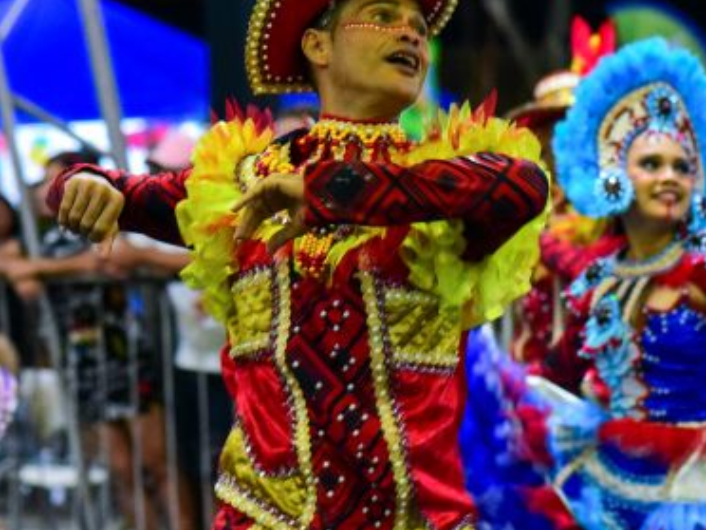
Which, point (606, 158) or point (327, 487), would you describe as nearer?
point (327, 487)

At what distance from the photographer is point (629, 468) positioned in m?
11.3

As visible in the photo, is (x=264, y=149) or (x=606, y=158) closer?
(x=264, y=149)

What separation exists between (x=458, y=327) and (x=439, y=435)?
0.23 meters

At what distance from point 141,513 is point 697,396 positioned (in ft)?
24.4

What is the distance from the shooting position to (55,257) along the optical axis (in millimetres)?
18955

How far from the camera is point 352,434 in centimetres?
842

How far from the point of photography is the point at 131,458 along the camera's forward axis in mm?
18737

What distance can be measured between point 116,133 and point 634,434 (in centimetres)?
717

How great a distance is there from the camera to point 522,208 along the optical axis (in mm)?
8322

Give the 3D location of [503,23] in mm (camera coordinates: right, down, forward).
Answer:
(1208, -1929, 36925)

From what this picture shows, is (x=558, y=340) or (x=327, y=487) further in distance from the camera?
(x=558, y=340)

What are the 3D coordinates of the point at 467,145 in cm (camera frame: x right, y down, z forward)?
(21, -22, 838)

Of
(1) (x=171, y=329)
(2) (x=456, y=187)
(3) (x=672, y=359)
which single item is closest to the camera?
(2) (x=456, y=187)

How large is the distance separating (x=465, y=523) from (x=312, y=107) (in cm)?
1021

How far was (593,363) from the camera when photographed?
11730 millimetres

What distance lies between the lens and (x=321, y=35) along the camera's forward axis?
8777 mm

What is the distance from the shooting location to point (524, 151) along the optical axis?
849cm

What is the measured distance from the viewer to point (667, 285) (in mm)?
11443

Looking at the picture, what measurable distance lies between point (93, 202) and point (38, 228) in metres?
12.6

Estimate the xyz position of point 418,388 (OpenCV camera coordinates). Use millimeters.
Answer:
(121, 229, 8538)

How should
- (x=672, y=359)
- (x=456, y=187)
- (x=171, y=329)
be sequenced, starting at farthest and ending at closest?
(x=171, y=329) > (x=672, y=359) > (x=456, y=187)

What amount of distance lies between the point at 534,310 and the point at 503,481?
220 cm
